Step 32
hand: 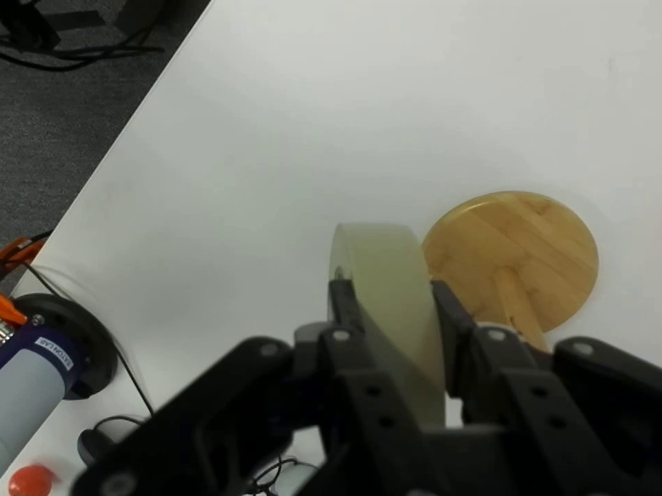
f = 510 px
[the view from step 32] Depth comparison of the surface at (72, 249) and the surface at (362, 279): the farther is the surface at (72, 249).
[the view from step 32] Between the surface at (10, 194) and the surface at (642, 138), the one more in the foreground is the surface at (642, 138).
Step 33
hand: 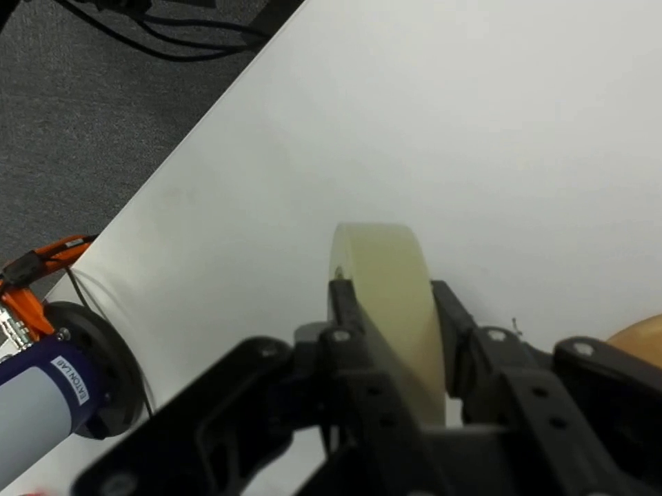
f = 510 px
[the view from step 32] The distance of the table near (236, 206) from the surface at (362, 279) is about 36.2 centimeters.
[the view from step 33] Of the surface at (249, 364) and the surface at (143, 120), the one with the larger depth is the surface at (143, 120).
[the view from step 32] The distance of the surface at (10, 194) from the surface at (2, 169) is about 7.5 centimeters.
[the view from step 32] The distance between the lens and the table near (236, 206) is 50.6 centimeters.
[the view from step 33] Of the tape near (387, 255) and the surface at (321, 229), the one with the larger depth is the surface at (321, 229).
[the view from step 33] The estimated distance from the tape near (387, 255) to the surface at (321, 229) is 19.9 centimeters.
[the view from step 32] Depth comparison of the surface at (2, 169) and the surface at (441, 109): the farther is the surface at (2, 169).
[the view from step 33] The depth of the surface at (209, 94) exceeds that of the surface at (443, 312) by 102.7 centimeters.
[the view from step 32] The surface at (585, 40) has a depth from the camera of 40.6 centimeters.
